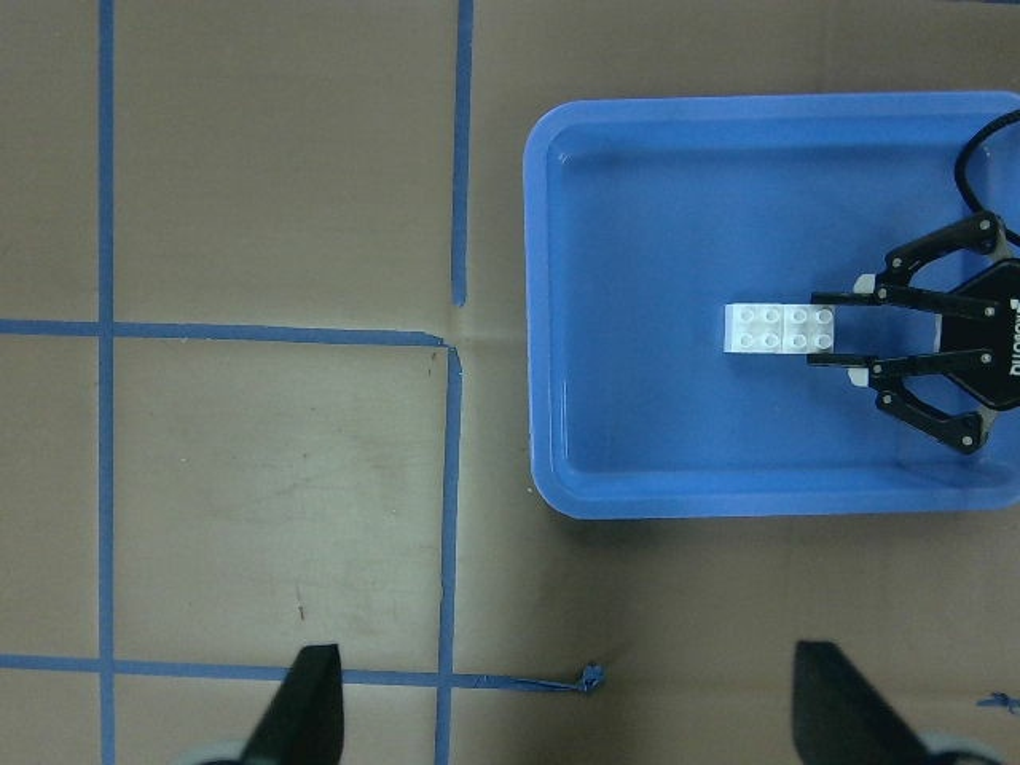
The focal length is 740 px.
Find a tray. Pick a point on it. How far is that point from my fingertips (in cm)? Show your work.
Where the fingertips would meet: at (571, 649), depth ≈ 16.0 cm
Tray: at (674, 207), depth ≈ 49.2 cm
Forward = object depth - fingertip depth = 49.2 - 16.0 = 33.2 cm
Right of the fingertips ≈ 9.4 cm
Down from the fingertips ≈ -17.4 cm
Straight-line distance = sqrt(forward^2 + right^2 + down^2) = sqrt(33.2^2 + 9.4^2 + (-17.4)^2) = 38.6 cm
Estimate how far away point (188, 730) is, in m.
0.53
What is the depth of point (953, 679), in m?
0.51
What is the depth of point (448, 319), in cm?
50.1
